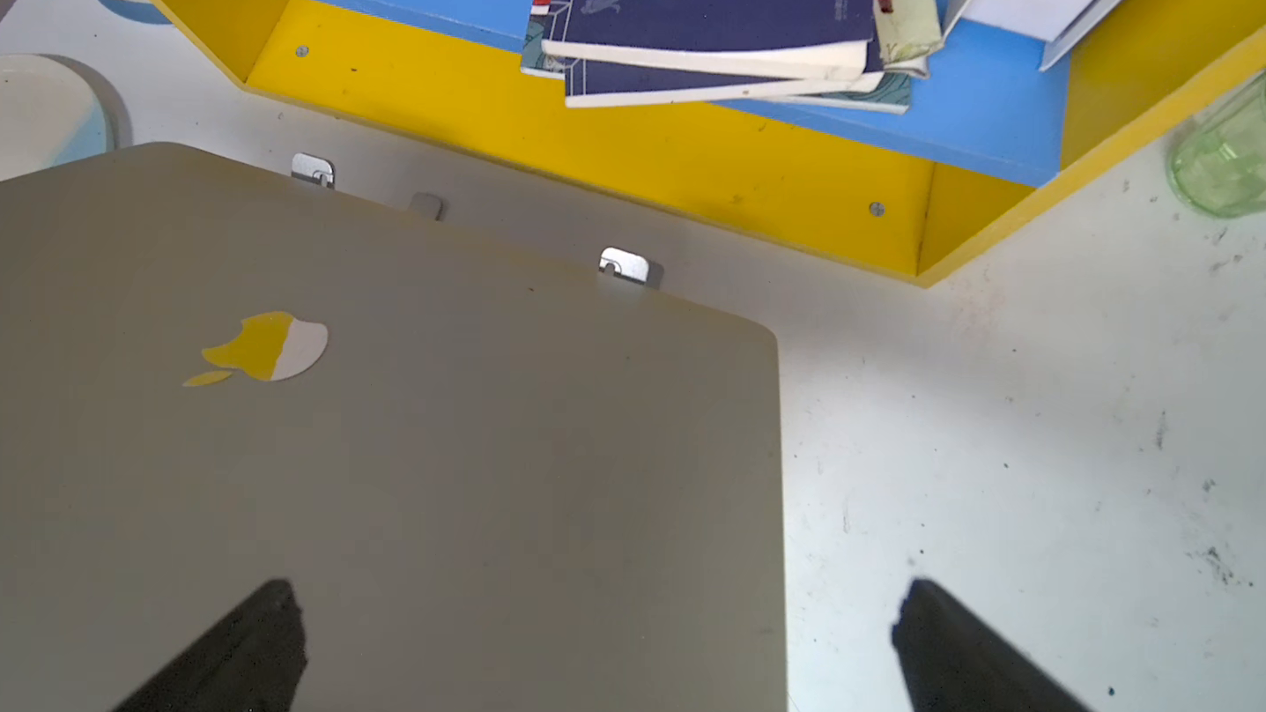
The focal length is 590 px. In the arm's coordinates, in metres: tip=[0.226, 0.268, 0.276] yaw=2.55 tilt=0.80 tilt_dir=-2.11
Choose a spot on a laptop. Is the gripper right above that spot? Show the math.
Laptop: at (145, 380)
Where the gripper would land: (612, 573)
Offset right in the image ≈ -0.130 m
Offset up in the image ≈ 0.044 m
Image right, in the arm's axes = (cos(yaw), sin(yaw)) = (cos(2.55), sin(2.55)) = (-0.830, 0.558)
Image up, in the arm's axes = (-sin(yaw), cos(yaw)) = (-0.558, -0.830)
Move = offset right × image right + offset up × image up = -0.130 × (-0.830, 0.558) + 0.044 × (-0.558, -0.830) = (0.083, -0.109) m
Target = tip + move = (0.226, 0.268) + (0.083, -0.109) = (0.309, 0.159) m
Length of the move = √(0.083² + (-0.109)²) = 0.137 m
Lined up (within 0.02 m)? 0.137 ≥ 0.02, so no
